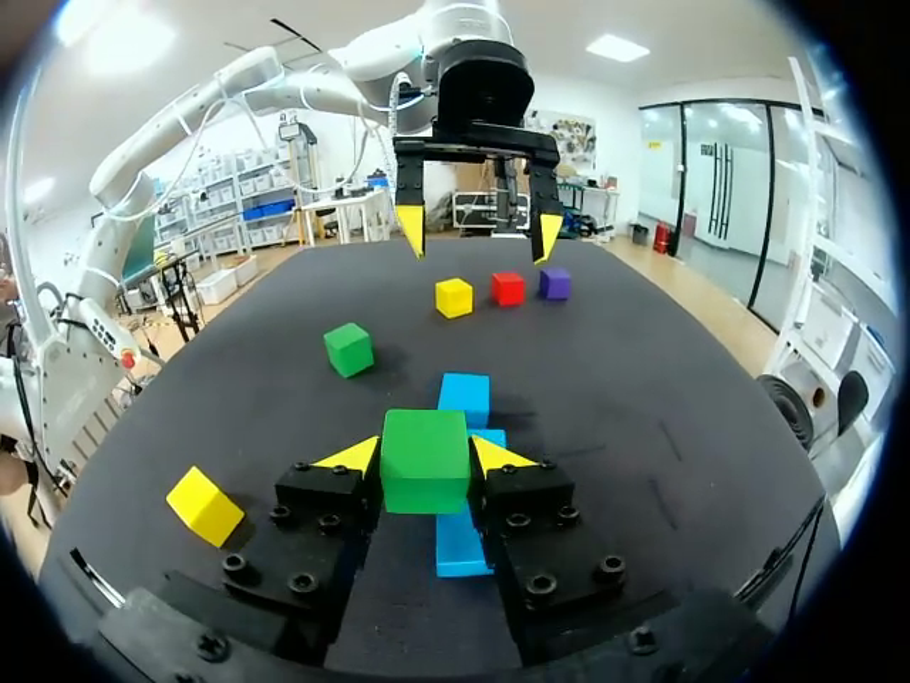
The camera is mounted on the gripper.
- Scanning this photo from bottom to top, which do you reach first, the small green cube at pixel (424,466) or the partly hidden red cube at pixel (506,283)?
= the small green cube
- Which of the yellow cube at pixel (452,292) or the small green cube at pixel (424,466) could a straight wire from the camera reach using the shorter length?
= the small green cube
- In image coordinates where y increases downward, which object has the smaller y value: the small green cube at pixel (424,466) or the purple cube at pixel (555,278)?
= the purple cube
